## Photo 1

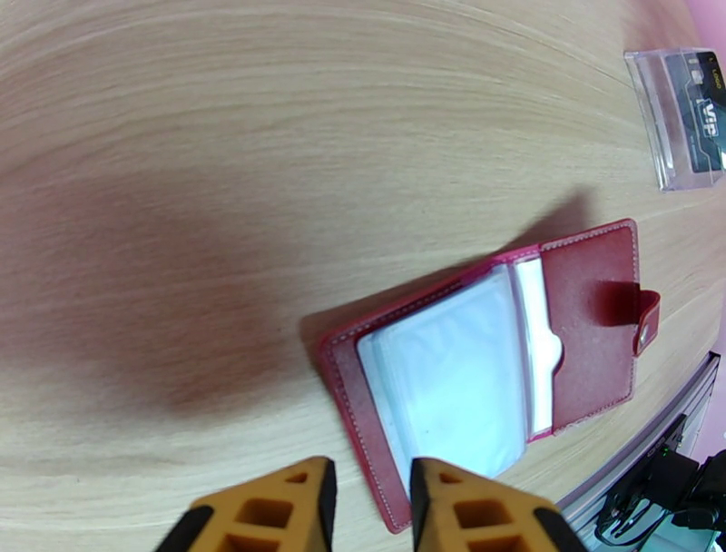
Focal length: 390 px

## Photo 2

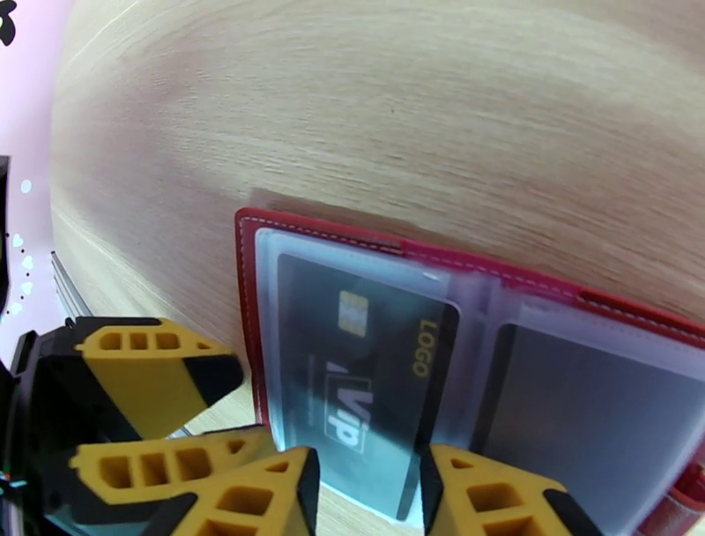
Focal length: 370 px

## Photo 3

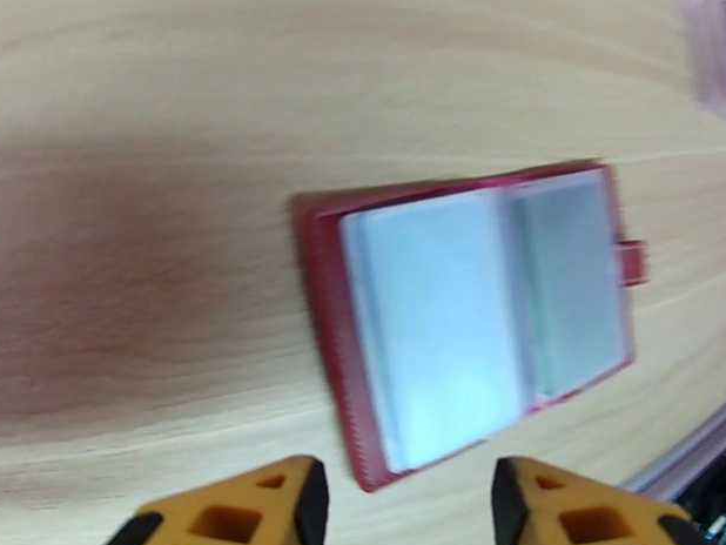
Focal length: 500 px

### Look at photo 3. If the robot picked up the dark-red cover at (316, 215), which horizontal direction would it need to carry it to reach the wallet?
right

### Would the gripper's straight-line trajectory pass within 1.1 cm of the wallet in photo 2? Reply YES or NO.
NO

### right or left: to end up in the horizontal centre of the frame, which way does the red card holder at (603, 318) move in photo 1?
left

